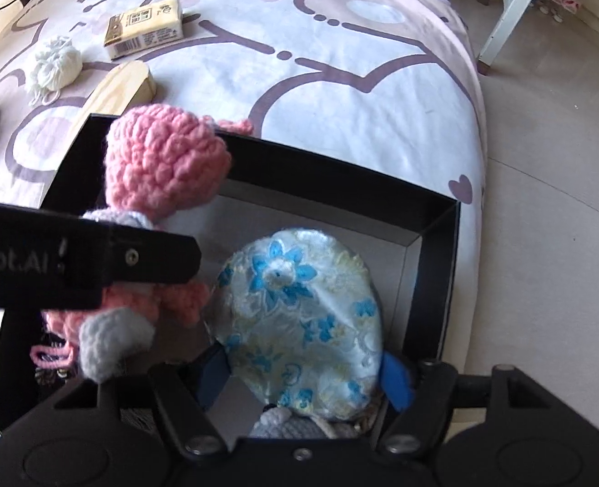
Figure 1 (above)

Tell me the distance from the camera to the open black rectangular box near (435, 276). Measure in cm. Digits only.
14.8

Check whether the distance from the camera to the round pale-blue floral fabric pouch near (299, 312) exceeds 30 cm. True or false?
False

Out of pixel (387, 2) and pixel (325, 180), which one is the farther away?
pixel (387, 2)

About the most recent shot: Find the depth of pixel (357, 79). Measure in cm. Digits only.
25.5

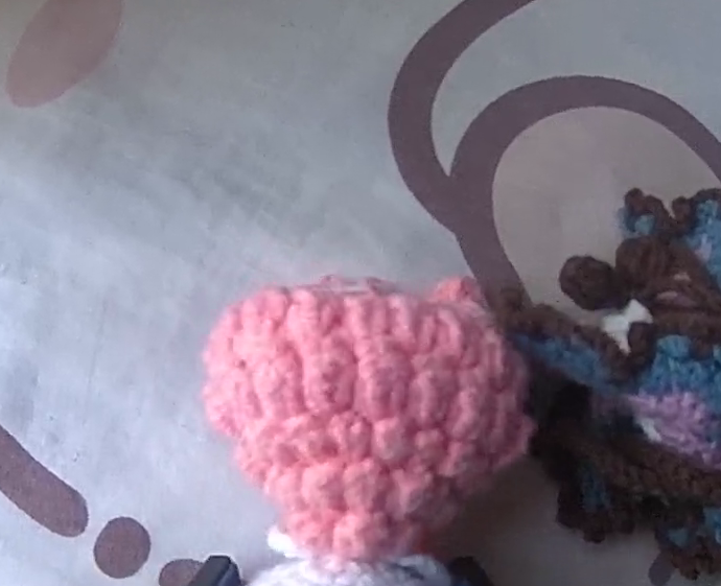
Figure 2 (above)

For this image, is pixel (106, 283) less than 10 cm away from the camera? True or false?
False

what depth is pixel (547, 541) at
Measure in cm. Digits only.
17.7

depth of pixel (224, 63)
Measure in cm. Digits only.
20.9

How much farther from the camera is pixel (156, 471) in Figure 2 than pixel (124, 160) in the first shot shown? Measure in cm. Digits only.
5.3

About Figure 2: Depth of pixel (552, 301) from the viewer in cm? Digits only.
19.7

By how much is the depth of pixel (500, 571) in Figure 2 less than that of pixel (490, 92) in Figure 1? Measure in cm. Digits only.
32.9

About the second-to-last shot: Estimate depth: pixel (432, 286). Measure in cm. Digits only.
15.0

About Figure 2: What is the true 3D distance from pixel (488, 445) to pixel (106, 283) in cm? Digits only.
10.4

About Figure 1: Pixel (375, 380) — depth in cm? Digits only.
11.5

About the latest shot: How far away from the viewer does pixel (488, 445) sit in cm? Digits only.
12.9

